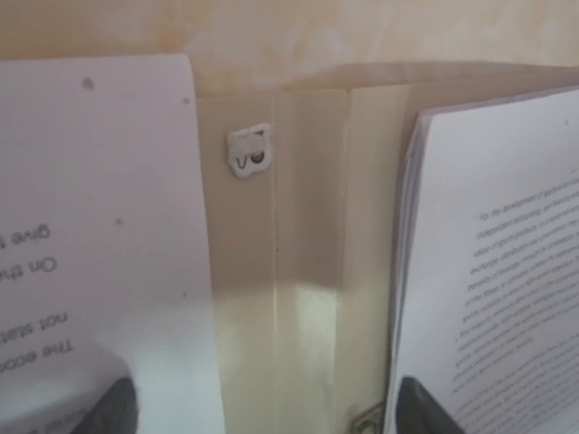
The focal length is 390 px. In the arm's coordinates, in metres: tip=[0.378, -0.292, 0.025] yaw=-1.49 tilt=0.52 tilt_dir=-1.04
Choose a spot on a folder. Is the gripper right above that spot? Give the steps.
Folder: pixel (310, 241)
Spot straight below the gripper: (237, 364)
Error right in the picture ≈ 0.022 m
Error up in the picture ≈ 0.029 m
Picture right, in the arm's axes = (cos(yaw), sin(yaw)) = (cos(-1.49), sin(-1.49)) = (0.081, -0.997)
Picture up, in the arm's axes = (-sin(yaw), cos(yaw)) = (0.997, 0.081)
Move = error right × picture right + error up × picture up = 0.022 × (0.081, -0.997) + 0.029 × (0.997, 0.081) = (0.031, -0.020) m
New position = tip + move = (0.378, -0.292) + (0.031, -0.020) = (0.409, -0.312) m
Distance to move = √(0.031² + (-0.020)²) = 0.037 m
Lined up (within 0.02 m)? 0.037 ≥ 0.02, so no
